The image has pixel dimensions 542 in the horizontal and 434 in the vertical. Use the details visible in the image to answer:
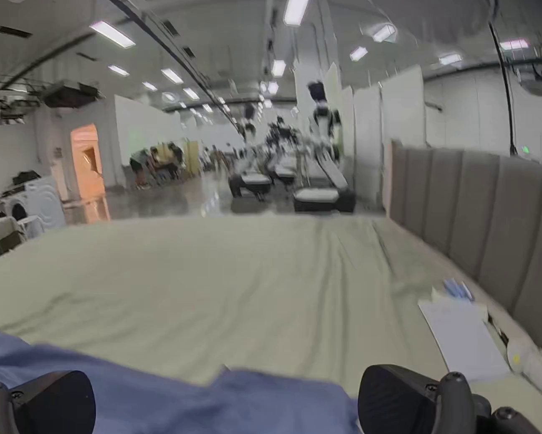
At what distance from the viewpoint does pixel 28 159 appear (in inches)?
182.94

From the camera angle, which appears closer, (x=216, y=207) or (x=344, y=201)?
(x=344, y=201)

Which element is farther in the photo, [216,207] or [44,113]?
[44,113]

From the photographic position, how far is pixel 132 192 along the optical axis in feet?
19.802

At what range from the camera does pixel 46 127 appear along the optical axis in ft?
16.290

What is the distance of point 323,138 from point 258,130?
5.962ft

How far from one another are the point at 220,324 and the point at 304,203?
2345 millimetres

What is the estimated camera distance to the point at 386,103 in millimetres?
2864

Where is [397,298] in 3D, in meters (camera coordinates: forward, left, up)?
(0.464, -0.286, -0.163)

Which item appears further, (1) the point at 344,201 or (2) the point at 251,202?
(2) the point at 251,202

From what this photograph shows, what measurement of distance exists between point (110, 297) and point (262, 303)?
0.349 metres

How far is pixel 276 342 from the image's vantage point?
0.347m

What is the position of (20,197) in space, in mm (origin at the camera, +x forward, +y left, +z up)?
(1679, 2804, 392)

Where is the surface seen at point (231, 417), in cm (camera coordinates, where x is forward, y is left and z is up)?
(19.8, 3.4, -22.1)

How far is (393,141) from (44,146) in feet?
28.869

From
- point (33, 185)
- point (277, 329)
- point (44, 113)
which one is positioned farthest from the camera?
point (44, 113)

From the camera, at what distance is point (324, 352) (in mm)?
327

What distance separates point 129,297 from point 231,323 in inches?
9.86

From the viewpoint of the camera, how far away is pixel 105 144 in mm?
6175

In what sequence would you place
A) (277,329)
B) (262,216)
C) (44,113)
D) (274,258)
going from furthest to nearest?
(44,113) → (262,216) → (274,258) → (277,329)

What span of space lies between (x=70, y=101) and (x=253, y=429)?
27.569 feet

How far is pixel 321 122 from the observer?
240.5 cm

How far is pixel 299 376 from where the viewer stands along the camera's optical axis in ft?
0.924
